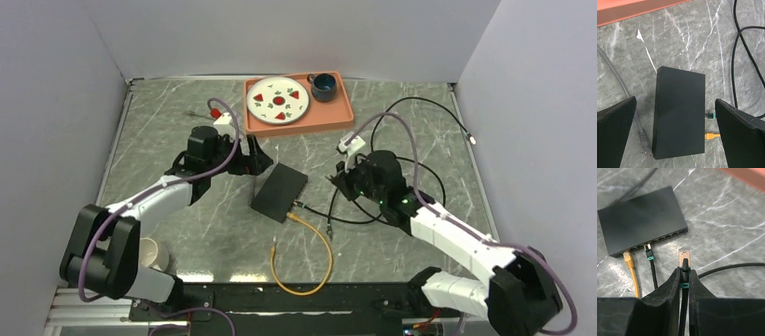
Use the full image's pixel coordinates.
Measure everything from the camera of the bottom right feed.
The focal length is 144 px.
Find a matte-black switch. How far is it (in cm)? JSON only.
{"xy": [642, 217], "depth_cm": 28.1}
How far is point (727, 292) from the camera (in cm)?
27.4
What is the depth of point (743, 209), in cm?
31.0
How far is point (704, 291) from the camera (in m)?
0.087
